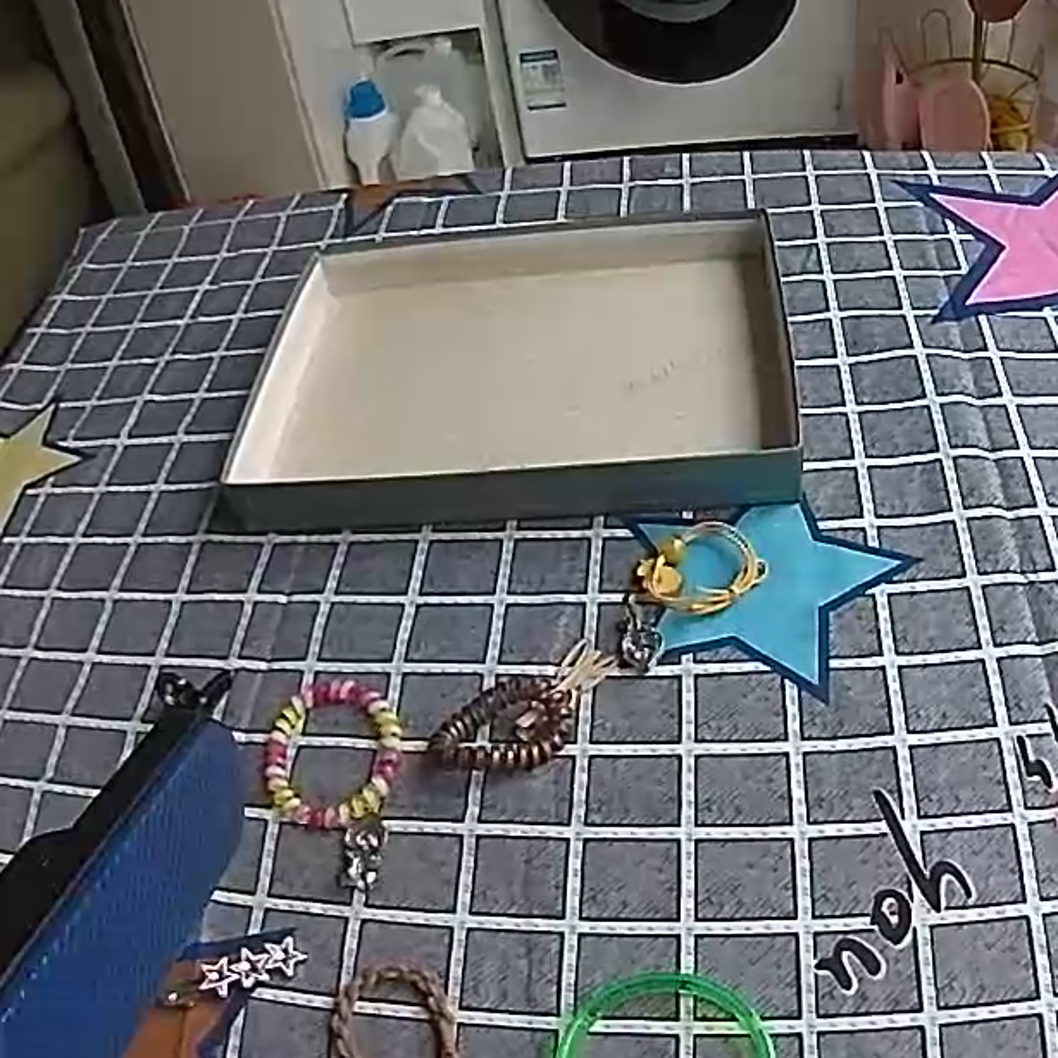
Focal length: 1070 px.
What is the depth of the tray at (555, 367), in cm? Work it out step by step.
Physical span ~ 30.2 cm
Edges: (253, 388), (790, 358)
Span in pixels = sqrt((790 - 253)**2 + (388 - 358)**2) = 538 px
Distance from the camera = focal length * physical span / span in pixels = 1070 * 30.2 / 538 = 60.1 cm
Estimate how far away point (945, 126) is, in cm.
150.2
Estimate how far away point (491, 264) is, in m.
0.649
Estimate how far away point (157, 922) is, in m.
0.084
